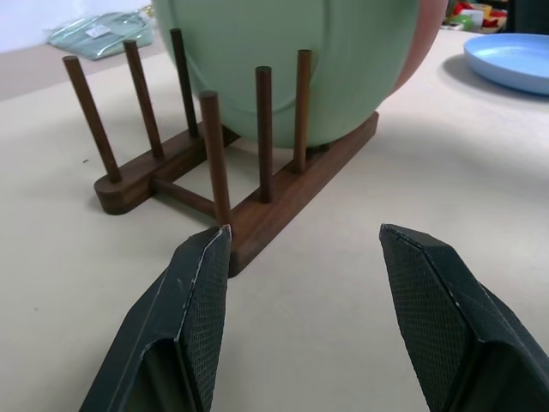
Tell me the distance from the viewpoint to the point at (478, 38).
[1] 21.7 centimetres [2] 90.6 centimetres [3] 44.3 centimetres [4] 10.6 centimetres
3

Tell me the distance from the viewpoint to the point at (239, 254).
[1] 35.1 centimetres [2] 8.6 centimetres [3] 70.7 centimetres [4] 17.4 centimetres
4

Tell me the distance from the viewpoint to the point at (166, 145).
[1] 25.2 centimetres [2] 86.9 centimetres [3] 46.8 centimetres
1

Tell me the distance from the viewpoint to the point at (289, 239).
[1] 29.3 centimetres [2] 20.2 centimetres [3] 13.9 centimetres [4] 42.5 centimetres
2

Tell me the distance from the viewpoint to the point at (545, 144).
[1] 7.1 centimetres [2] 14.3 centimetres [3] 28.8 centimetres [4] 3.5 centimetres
3

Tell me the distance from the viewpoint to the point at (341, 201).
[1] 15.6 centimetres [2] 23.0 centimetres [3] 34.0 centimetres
2

